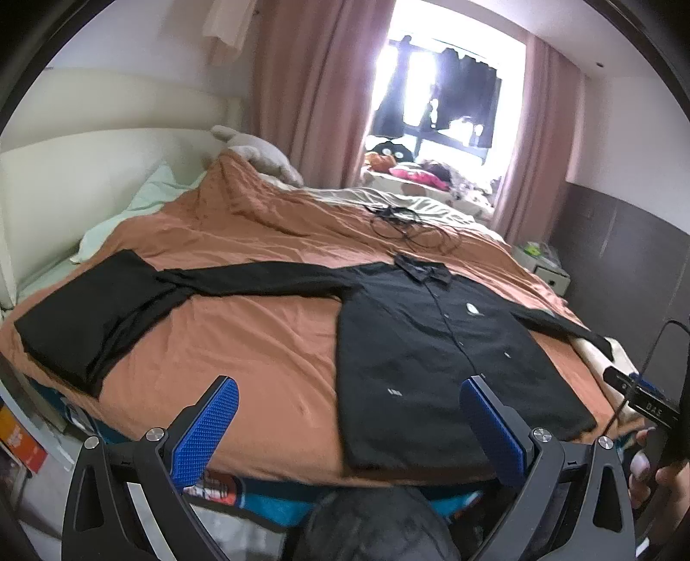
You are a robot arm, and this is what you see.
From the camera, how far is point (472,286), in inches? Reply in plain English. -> Looking through the camera, point (472,286) is about 30.3 in away.
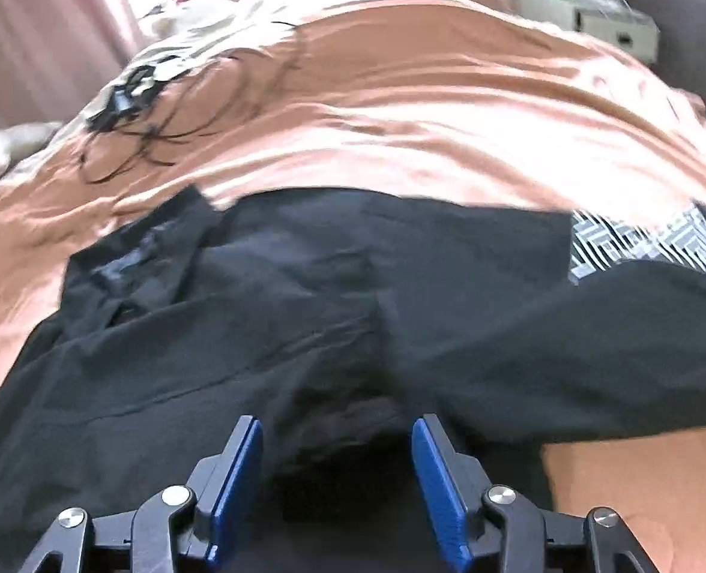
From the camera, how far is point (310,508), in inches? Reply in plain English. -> Looking through the camera, point (310,508) is about 5.9 in away.
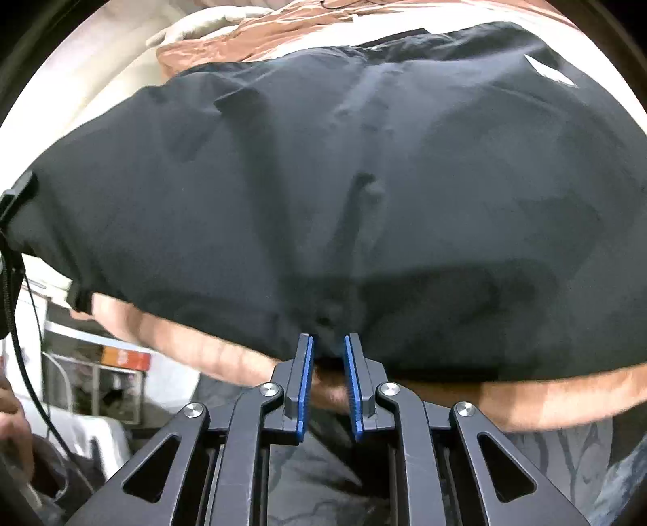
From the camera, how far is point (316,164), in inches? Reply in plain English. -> Looking through the camera, point (316,164) is about 5.2 in away.
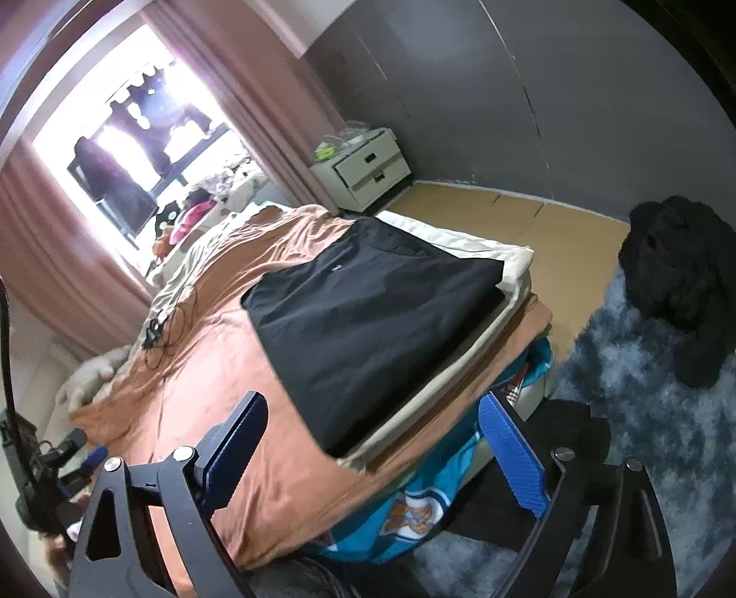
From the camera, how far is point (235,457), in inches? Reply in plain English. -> Looking through the camera, point (235,457) is about 3.2 in away.
